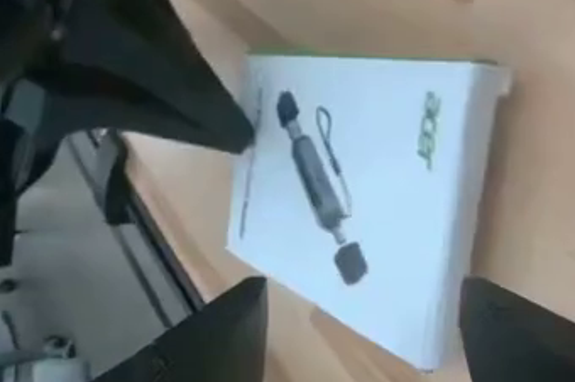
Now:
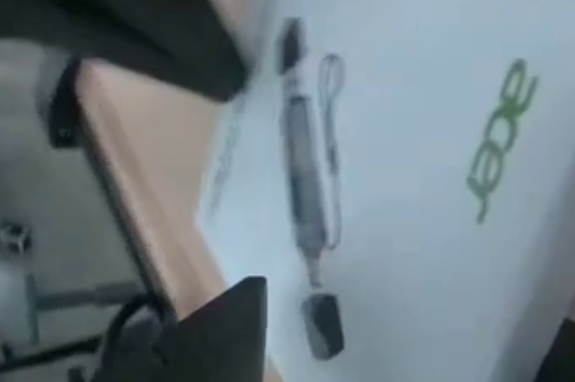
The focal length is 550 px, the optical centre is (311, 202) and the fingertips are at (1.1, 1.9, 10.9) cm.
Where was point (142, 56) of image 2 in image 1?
[183, 129]
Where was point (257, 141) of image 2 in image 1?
[270, 174]
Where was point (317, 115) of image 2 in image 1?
[317, 145]
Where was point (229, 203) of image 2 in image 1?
[253, 222]
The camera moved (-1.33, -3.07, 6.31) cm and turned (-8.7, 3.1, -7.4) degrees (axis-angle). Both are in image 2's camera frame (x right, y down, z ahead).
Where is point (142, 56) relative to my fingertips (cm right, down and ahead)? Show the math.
Match in image 1: (183, 129)
Lens distortion: small
Without the rotation = (183, 129) rotated by (8.7, -3.1, 7.4) degrees = (163, 21)
Parallax in y = 21 - 56 = -35 px
Pixels from centre = 21 - 202 = -181 px
Depth = (focal length · move down - pixels from centre · move ahead) / parallax = (550 · (-3.07) - (-181) · 6.31) / (-35) = (-1688.5 - (-1142.11)) / (-35) = -546.39 / (-35) = 15.6 cm
Right of the camera = (x - centre x) · depth / focal length = (142 - 311) · 15.6 / 550 = -4.8 cm
Down from the camera = (y - centre y) · depth / focal length = (56 - 202) · 15.6 / 550 = -4.1 cm
Offset = (right, down, depth) - fingertips = (-4.8, -4.1, 15.6) - (1.1, 1.9, 10.9) = (-5.9, -6.0, 4.7) cm
Between the fingers? no
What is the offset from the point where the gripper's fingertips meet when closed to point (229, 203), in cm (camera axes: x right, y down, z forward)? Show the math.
Match in image 1: (253, 222)
Lens distortion: small
Without the rotation = (253, 222) rotated by (8.7, -3.1, 7.4) degrees = (226, 129)
Parallax in y = 129 - 203 = -74 px
Pixels from centre = 129 - 202 = -73 px
Depth = (focal length · move down - pixels from centre · move ahead) / parallax = (550 · (-3.07) - (-73) · 6.31) / (-74) = (-1688.5 - (-460.63)) / (-74) = -1227.87 / (-74) = 16.6 cm
Right of the camera = (x - centre x) · depth / focal length = (229 - 311) · 16.6 / 550 = -2.5 cm
Down from the camera = (y - centre y) · depth / focal length = (203 - 202) · 16.6 / 550 = 0.0 cm
Offset = (right, down, depth) - fingertips = (-2.5, 0.0, 16.6) - (1.1, 1.9, 10.9) = (-3.6, -1.9, 5.7) cm
Between the fingers? no
